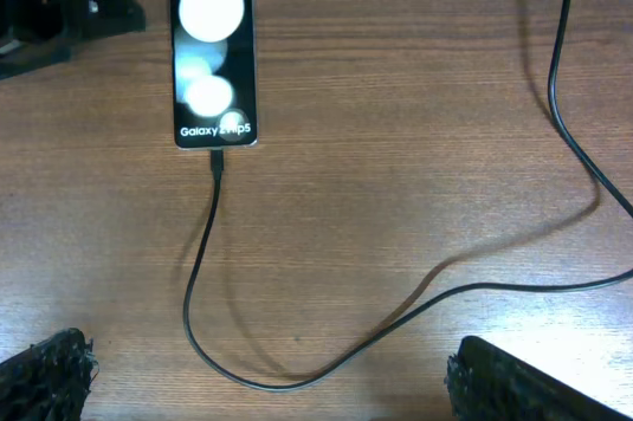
Before approaching the phone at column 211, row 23, the arm must first move 57 mm left and 82 mm up.
